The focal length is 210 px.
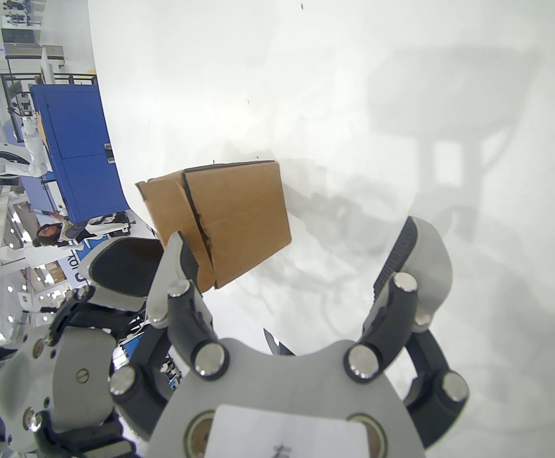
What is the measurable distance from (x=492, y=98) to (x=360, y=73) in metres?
0.065

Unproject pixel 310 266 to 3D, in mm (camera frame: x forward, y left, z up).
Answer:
(188, -27, -41)

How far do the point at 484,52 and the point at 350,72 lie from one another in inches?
2.48

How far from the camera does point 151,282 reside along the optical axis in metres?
0.153

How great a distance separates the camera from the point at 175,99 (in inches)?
9.97

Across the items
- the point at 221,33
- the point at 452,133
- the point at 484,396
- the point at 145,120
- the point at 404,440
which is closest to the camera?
the point at 404,440

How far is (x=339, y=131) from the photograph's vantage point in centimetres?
13.6

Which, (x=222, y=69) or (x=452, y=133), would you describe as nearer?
(x=452, y=133)

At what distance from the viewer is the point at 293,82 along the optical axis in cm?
14.6

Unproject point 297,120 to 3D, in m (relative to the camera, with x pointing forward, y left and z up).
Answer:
(0.153, -0.012, 0.074)

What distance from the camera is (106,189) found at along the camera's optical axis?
40.22 inches

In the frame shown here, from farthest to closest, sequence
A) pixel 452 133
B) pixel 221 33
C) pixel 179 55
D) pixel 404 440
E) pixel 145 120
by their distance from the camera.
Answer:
pixel 145 120, pixel 179 55, pixel 221 33, pixel 452 133, pixel 404 440

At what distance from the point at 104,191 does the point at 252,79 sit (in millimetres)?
1223

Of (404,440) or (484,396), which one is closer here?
(404,440)

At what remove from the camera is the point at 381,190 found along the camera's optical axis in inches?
5.10

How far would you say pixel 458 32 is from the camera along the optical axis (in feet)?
0.282

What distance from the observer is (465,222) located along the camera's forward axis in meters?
0.107

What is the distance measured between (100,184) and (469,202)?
1357 millimetres

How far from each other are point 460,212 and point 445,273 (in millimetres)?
50

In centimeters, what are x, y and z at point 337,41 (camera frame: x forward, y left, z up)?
(12.0, -3.3, 10.7)

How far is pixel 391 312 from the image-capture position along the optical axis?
0.227ft

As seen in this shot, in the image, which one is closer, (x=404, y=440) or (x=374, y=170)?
(x=404, y=440)

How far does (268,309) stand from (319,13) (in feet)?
0.913
